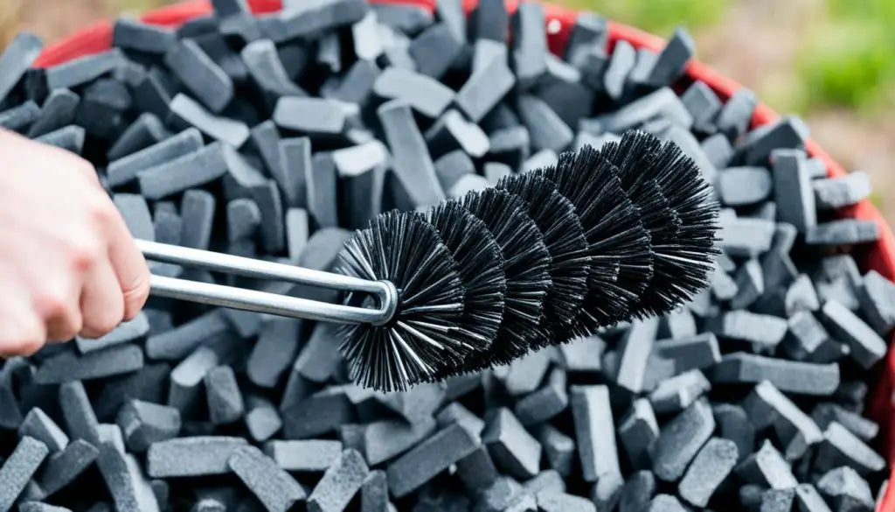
**In this image, is the silver metal shaft seen at x=267, y=298 over 1.4 m away from the camera?**
Nope.

**Which sits further from the lens, the point at x=224, y=97 or the brush head seen at x=534, y=261?**
The point at x=224, y=97.

**Tell me how far it is between the charcoal briquette seen at x=594, y=431 and the gray charcoal chunk seen at x=778, y=374. Use meters.**
Around 0.112 m.

**Am I right that the gray charcoal chunk seen at x=778, y=374 is closer to the camera than the point at x=449, y=336, or not?**
Nope.

**please estimate depth for the charcoal briquette seen at x=594, y=431
Use meters.**
Around 0.832 m.

**please estimate depth for the point at x=764, y=277
Use meters.**
Around 0.902 m.

**Is distance camera to the point at x=140, y=206 smaller than 1 m?**
Yep.

